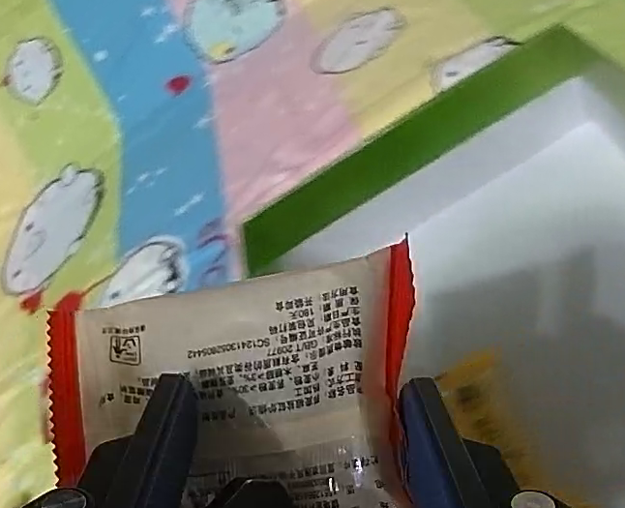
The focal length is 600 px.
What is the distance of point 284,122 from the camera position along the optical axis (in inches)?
18.19

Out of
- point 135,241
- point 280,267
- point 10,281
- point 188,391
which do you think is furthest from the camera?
point 10,281

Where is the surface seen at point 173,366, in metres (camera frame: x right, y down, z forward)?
(-0.030, 0.025, 0.126)

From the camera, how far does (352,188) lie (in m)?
0.306

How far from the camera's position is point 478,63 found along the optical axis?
37.3 cm

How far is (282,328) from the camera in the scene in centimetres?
12.4

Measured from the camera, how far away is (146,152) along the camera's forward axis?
56.7 centimetres

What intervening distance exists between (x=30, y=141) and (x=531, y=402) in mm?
606

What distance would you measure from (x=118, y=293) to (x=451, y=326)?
0.285m

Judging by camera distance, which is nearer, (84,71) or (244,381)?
(244,381)

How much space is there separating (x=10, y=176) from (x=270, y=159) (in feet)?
1.251

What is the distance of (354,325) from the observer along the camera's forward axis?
121mm

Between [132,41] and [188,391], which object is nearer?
[188,391]

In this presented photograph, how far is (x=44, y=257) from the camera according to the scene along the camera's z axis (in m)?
0.569

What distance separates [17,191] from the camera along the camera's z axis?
64.4 centimetres

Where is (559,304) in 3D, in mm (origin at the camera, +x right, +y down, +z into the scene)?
(114, 24, 260)

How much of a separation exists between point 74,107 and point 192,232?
0.927 ft

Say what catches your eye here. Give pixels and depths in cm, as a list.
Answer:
- box (399, 130): 28.8 cm
- yellow packet (471, 396): 23.7 cm
